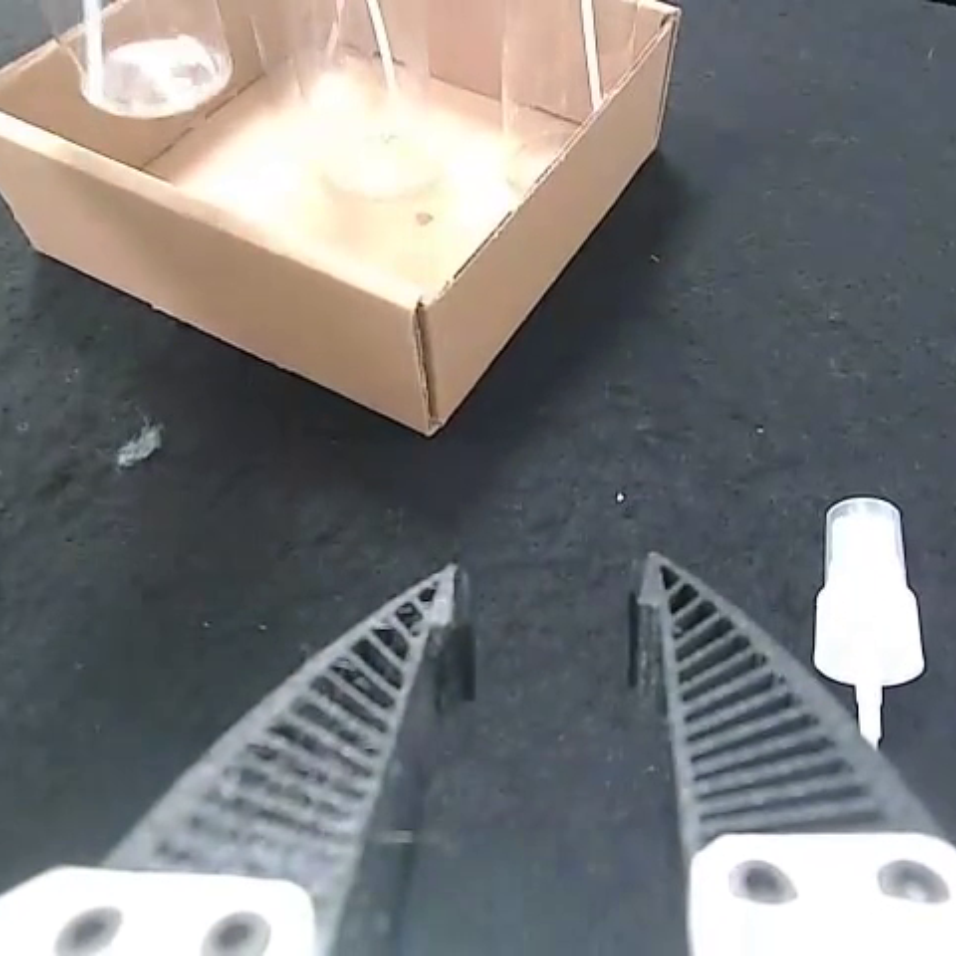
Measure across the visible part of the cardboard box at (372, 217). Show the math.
Real size ≈ 18.0 cm
Edges: (14, 217), (602, 217)
Apparent size = 602 − 14 = 588 px
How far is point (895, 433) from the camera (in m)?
0.252
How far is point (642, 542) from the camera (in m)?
0.232
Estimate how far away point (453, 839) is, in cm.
19.2
